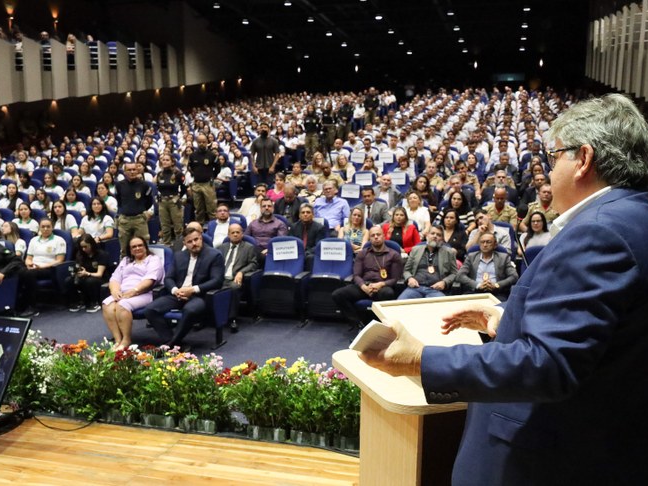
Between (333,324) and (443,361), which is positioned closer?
(443,361)

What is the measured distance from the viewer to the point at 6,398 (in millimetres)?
4086

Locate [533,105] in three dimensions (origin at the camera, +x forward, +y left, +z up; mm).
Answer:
(22618, -6499, 4267)

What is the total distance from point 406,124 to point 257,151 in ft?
16.7

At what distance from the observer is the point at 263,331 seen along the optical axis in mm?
7461

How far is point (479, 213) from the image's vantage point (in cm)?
749

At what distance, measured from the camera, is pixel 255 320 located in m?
7.82

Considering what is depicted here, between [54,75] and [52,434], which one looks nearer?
[52,434]

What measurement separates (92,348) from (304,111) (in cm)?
1805

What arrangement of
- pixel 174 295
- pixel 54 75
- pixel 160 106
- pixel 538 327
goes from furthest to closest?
pixel 160 106
pixel 54 75
pixel 174 295
pixel 538 327

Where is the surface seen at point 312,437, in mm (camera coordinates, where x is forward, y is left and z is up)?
(3771, 60, -1013)

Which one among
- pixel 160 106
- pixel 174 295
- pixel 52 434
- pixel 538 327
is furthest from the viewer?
pixel 160 106

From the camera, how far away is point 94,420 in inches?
162

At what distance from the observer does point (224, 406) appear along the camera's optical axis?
397 cm

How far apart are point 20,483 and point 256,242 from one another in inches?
203

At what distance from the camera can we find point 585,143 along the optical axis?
4.40ft

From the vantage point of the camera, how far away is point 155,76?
2541 cm

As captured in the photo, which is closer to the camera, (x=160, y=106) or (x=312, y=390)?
(x=312, y=390)

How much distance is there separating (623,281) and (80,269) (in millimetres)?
7794

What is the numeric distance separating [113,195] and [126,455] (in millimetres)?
8652

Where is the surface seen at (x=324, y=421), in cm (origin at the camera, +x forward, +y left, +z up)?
(377, 0, -93)

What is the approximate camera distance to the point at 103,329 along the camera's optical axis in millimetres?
7711

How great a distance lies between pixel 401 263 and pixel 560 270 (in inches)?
237
